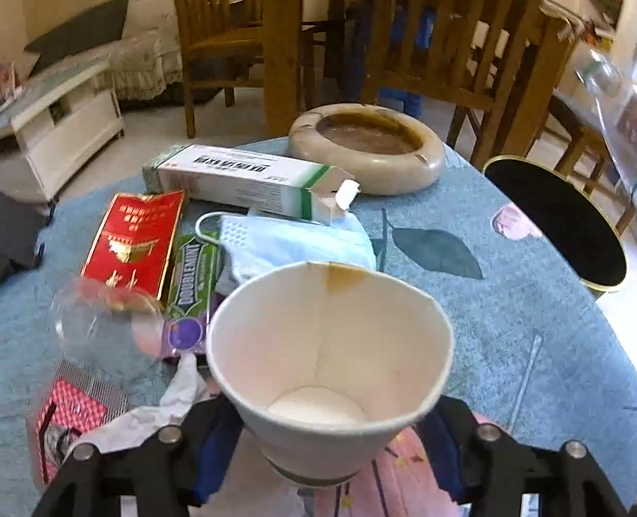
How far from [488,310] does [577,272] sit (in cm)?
34.9

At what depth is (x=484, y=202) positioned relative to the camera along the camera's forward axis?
10.16 inches

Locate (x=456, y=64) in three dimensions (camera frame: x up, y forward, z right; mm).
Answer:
(500, 637, 335)

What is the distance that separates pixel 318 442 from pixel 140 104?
204.1 cm

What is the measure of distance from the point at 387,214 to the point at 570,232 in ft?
1.28

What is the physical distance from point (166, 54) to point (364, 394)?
5.850 feet

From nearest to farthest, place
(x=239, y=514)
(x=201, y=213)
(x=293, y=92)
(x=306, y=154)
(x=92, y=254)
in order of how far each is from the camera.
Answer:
(x=239, y=514) < (x=92, y=254) < (x=201, y=213) < (x=306, y=154) < (x=293, y=92)

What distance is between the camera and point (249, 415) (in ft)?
0.23

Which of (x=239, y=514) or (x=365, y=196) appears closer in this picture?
(x=239, y=514)

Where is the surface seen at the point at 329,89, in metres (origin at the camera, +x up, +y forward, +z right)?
(0.989, 1.666, 0.052)

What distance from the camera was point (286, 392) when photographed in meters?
0.12

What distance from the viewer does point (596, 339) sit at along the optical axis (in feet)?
0.55

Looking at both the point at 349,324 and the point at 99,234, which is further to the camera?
the point at 99,234

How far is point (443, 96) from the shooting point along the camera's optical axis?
714 mm

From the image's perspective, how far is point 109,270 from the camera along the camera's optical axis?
0.17 metres

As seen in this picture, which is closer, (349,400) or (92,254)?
(349,400)

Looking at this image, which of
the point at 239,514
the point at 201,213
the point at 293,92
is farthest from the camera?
the point at 293,92

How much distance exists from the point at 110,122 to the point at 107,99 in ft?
0.40

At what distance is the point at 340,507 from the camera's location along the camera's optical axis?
0.354 feet

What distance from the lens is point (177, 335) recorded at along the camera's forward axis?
0.473 ft

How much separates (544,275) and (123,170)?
4.577 ft

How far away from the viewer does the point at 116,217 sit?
198 mm

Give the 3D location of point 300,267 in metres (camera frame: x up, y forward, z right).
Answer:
(-0.003, 0.107, -0.006)
